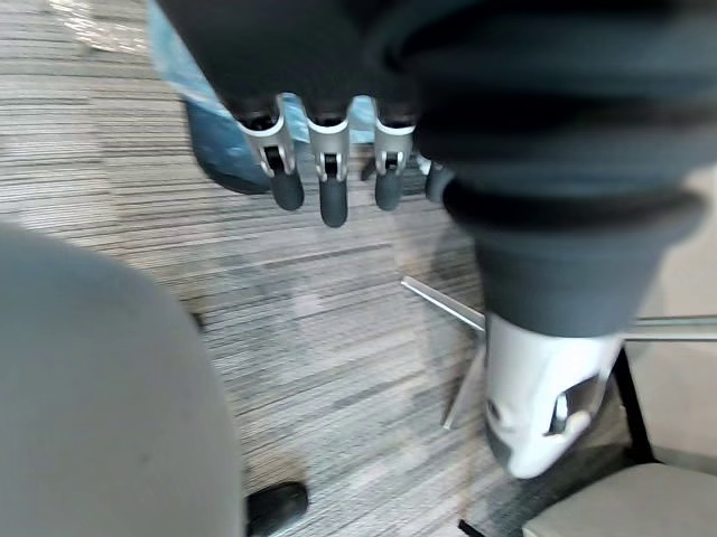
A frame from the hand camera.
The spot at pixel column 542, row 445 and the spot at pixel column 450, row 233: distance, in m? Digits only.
0.753
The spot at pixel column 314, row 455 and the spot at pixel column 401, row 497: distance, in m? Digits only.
0.206
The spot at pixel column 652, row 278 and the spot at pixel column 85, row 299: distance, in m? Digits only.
0.175
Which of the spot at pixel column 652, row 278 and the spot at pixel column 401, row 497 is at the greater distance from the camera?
spot at pixel column 401, row 497
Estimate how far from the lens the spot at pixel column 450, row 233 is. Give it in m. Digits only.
0.809
